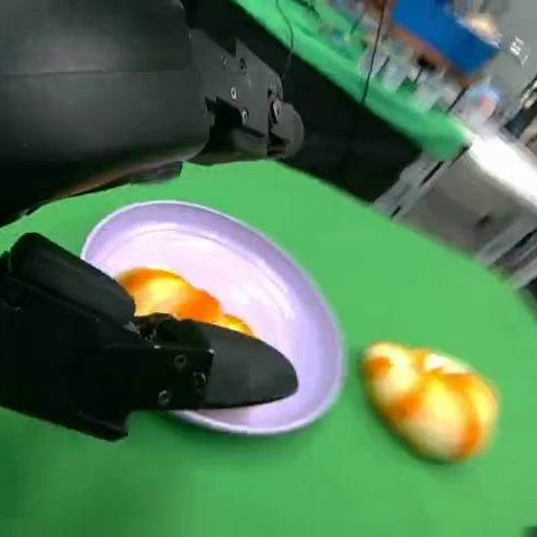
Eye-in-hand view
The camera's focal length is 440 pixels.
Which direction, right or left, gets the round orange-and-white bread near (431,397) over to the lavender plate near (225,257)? Left.
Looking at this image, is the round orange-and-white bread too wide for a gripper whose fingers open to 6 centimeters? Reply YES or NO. YES.
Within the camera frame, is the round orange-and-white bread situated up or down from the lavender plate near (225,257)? Down.
